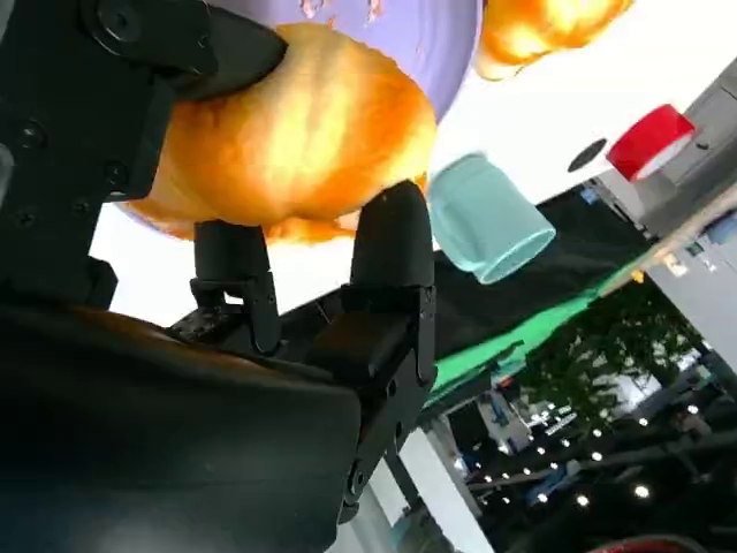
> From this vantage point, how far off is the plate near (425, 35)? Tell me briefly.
Depth: 9 in.
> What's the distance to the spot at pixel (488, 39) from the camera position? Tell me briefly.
I'd say 10 in.
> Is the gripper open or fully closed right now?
Partly open, around the bread
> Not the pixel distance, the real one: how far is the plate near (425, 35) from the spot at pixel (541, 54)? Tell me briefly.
Somewhere around 3 in.
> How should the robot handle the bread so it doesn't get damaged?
It should grip the bread gently, since squeezing hard could crush it.
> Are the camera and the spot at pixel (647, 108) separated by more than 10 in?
Yes.
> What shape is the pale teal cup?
The cup is roughly cylindrical with a round rim.
